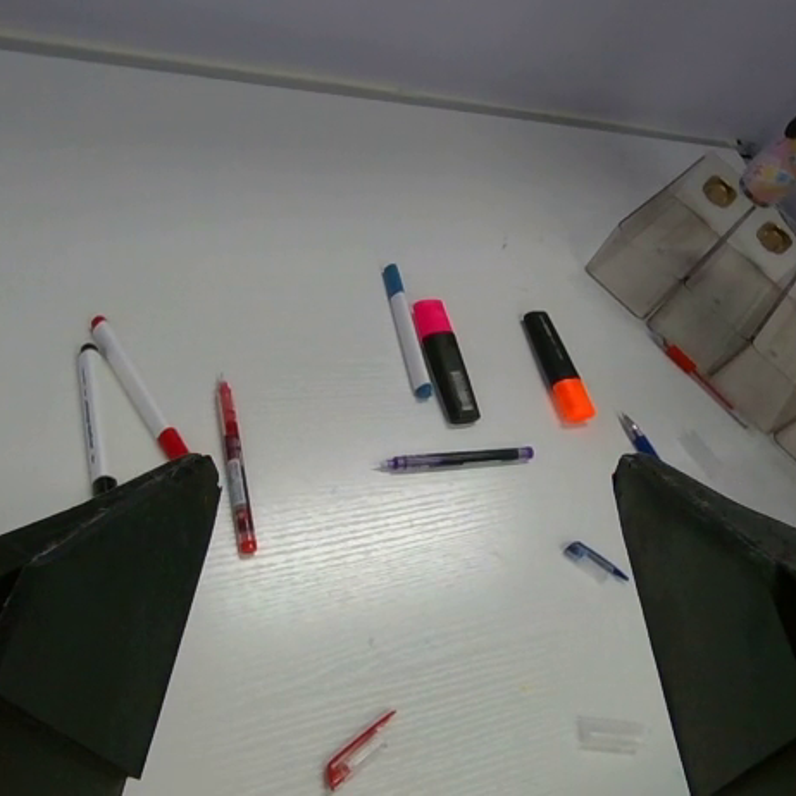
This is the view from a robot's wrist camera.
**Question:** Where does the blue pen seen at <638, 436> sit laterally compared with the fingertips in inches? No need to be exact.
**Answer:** 7 inches to the right.

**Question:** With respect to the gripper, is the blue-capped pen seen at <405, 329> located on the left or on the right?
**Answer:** Left.

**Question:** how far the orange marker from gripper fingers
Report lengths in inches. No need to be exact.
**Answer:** Around 16 inches.

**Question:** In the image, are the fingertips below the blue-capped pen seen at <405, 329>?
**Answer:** Yes.

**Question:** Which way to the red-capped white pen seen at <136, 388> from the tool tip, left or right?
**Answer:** Left.

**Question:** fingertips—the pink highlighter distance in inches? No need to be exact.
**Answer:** Around 14 inches.

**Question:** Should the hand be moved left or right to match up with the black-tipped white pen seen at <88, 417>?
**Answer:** Left.

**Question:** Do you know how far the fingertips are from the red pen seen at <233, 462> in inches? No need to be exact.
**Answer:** Around 11 inches.

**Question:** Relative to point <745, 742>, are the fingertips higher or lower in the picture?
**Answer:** Higher.

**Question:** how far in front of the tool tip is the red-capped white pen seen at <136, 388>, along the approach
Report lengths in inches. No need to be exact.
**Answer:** Around 7 inches.

